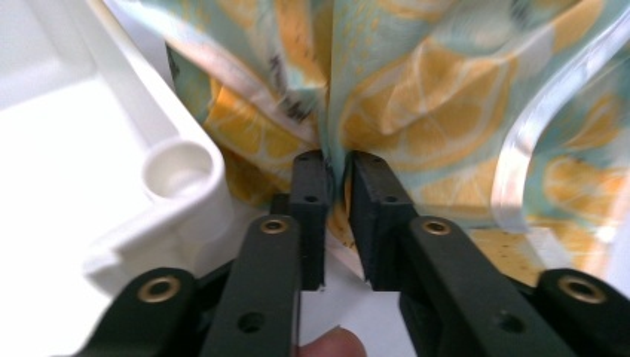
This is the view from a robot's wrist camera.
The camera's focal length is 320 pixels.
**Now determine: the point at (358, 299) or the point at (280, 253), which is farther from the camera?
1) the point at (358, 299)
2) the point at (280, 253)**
1

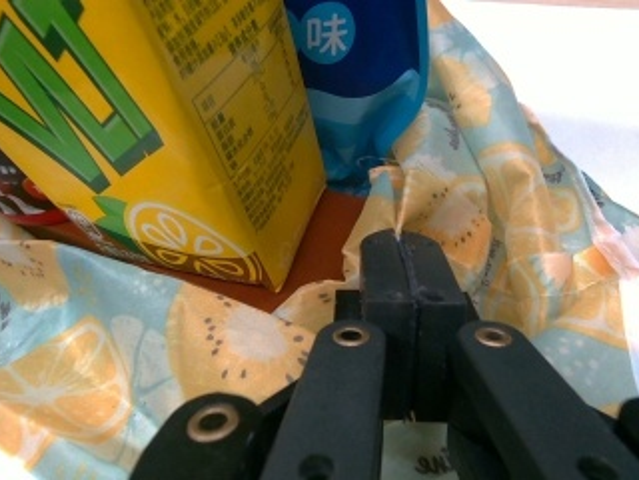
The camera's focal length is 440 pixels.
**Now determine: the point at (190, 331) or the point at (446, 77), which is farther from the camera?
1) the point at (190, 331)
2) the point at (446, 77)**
2

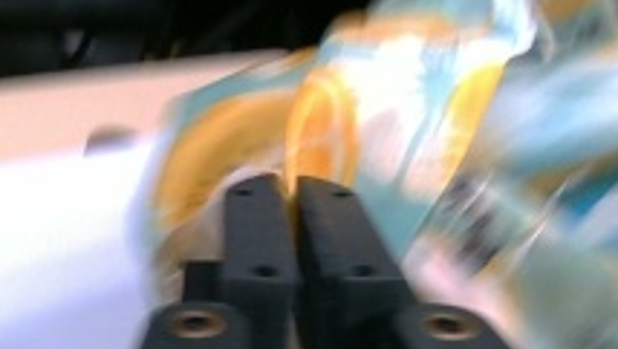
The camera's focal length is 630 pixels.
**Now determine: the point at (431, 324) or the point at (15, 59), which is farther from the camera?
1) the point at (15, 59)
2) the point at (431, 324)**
1

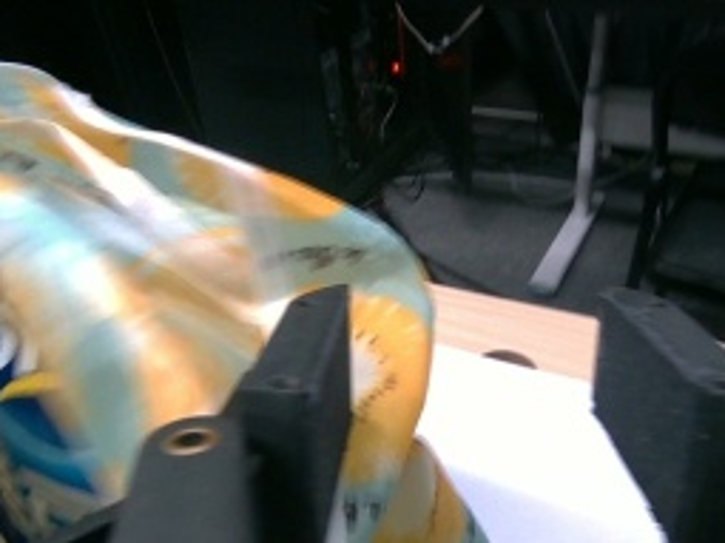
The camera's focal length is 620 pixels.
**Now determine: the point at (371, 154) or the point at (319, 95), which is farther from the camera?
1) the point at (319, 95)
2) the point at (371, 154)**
2

